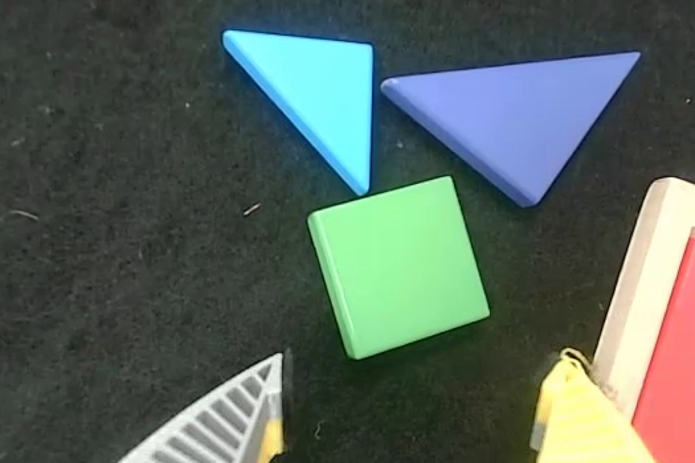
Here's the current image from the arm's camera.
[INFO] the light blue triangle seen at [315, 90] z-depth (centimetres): 14
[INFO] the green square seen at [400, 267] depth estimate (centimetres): 14
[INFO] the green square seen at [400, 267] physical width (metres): 0.04
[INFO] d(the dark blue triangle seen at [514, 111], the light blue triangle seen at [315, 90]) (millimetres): 48
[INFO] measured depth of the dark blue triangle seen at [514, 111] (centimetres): 14
